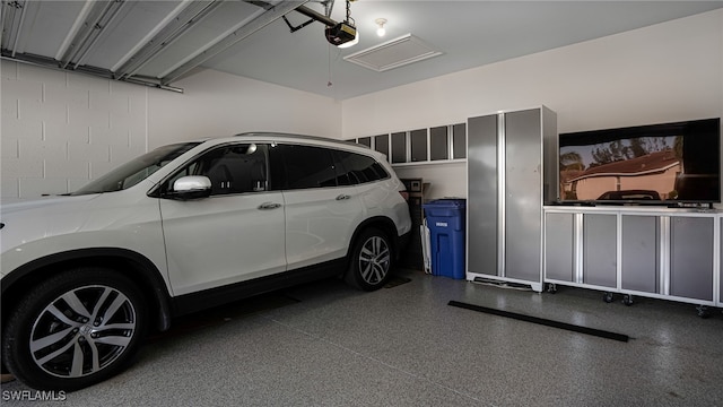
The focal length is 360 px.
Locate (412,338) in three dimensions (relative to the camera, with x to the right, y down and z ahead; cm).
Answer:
(41, 107, 282)

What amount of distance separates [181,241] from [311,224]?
3.78ft

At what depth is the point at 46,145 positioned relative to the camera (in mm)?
3748

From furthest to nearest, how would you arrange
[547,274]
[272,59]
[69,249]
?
[272,59], [547,274], [69,249]

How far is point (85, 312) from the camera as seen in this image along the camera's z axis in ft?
7.09

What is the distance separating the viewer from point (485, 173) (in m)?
4.36

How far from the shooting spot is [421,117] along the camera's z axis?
5.74 meters

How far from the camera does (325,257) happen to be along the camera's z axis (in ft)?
11.5

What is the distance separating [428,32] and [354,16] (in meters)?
0.91

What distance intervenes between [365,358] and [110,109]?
4.05 meters

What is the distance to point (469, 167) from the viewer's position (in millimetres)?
4512

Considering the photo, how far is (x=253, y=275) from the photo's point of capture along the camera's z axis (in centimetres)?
294

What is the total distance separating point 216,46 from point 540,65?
3.91 metres

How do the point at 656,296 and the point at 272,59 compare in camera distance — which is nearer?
the point at 656,296

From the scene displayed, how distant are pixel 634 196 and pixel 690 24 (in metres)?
1.86

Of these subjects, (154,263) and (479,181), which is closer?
(154,263)

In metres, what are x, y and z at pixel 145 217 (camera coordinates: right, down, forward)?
(-1.45, 0.09, 2.39)

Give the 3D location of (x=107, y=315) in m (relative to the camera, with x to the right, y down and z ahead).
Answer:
(-1.59, 0.71, 2.23)

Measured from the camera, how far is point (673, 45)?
372 cm

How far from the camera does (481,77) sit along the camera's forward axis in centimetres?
509

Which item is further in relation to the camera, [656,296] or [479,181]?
[479,181]

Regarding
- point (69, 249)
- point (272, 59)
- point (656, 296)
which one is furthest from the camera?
point (272, 59)

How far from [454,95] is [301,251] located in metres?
3.53
